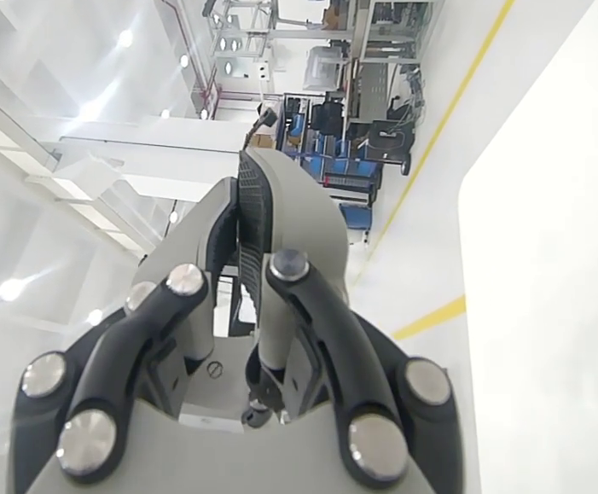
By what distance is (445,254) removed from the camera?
2.953 meters

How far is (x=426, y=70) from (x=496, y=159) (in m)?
3.589

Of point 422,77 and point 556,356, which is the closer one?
point 556,356

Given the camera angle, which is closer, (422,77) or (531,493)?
(531,493)

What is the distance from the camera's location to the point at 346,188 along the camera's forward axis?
552.1cm

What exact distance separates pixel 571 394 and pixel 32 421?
0.522 meters

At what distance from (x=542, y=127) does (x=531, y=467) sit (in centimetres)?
40.4

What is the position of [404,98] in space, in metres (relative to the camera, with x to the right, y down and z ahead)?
(1.143, -1.664, 4.186)

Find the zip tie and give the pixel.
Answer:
(256,131)

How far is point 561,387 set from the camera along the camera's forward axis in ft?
1.596

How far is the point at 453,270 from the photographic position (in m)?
2.789

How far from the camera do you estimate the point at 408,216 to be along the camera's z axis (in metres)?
4.012

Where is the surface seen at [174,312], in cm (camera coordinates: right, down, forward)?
(-2.8, 1.4, 8.4)

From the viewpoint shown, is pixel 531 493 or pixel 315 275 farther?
pixel 531 493

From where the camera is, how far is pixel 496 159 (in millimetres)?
656

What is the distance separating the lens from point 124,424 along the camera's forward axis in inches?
2.59

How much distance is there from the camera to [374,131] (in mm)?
4130

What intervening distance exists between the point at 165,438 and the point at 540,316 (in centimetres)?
55.1
